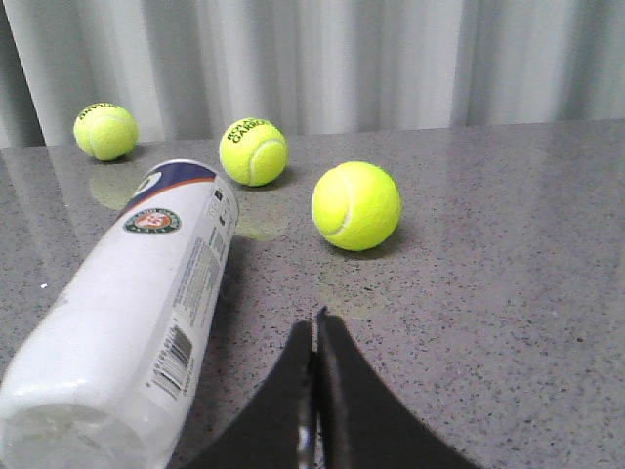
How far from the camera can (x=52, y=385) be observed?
17.0cm

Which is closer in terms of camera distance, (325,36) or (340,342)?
(340,342)

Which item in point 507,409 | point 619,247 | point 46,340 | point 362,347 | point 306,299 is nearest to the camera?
point 46,340

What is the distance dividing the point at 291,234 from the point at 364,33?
0.337 metres

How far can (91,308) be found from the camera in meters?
0.200

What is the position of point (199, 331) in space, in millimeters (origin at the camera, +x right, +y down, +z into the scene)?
(-52, 51, 227)

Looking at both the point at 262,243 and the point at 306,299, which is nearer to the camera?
the point at 306,299

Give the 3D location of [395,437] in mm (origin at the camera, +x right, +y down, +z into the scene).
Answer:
(12, 30, 67)

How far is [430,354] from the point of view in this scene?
10.48 inches

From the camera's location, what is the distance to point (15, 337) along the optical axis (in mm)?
298

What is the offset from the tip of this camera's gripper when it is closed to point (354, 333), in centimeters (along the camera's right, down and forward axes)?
(2.3, 3.3, 16.7)

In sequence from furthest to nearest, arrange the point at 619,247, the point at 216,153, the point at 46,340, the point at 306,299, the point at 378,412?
the point at 216,153, the point at 619,247, the point at 306,299, the point at 46,340, the point at 378,412

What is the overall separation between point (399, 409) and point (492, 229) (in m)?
0.341

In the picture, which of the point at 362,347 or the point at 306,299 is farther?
the point at 306,299

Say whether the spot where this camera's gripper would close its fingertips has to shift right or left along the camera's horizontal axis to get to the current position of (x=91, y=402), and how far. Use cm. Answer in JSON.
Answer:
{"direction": "left", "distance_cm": 7.9}

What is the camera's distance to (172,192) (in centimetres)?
29.8

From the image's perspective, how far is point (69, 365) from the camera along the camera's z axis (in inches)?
6.91

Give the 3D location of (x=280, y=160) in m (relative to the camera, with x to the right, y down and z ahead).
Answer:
(-0.029, -0.062, 0.480)

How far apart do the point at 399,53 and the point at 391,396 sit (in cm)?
60.8

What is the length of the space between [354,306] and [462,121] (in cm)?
44.9

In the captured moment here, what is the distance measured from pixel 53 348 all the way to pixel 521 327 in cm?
24.2

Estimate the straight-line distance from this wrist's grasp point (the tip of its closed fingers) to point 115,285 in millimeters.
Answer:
131

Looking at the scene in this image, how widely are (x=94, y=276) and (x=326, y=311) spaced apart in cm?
14.1

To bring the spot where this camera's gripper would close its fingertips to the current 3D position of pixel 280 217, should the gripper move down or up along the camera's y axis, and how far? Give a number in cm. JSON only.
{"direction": "up", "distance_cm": 3.7}

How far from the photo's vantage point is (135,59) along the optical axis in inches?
24.10

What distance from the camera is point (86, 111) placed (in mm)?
555

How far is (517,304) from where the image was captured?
0.301m
